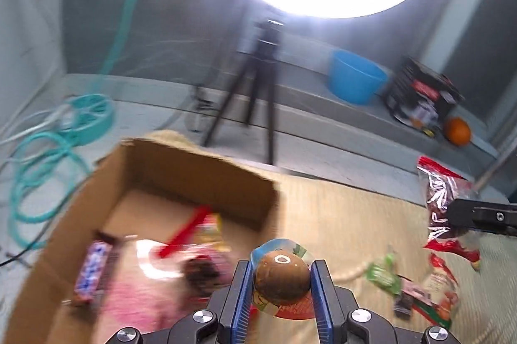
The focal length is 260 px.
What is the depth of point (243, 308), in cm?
8.8
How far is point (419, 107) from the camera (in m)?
0.41
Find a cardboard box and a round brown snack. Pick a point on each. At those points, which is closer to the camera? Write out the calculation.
Cardboard box: pixel (146, 190), depth ≈ 25.0 cm
Round brown snack: pixel (281, 274), depth ≈ 11.1 cm
Comparison: 11.1 < 25.0
Answer: round brown snack
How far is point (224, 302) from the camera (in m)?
0.09
